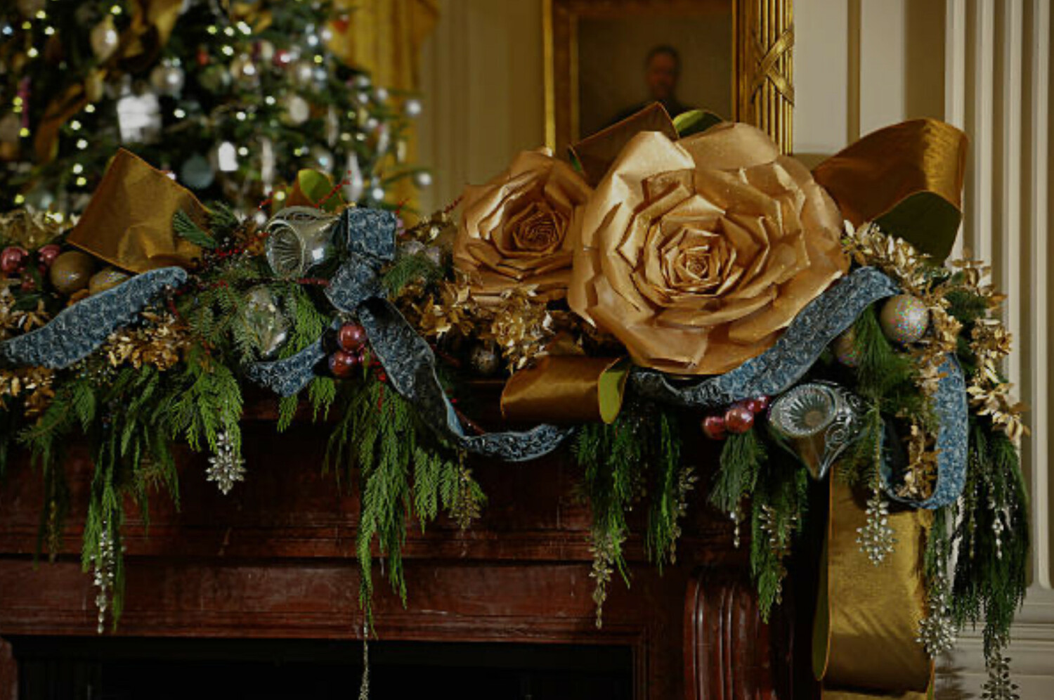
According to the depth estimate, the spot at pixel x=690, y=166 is 2.04m from the camera.
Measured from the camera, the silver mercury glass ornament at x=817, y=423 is 1.98m away.
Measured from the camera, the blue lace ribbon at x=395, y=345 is 2.11m away.
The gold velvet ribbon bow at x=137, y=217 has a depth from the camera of 2.26m.
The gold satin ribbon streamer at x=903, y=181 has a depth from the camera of 2.08m.
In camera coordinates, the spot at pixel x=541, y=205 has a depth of 2.13m.
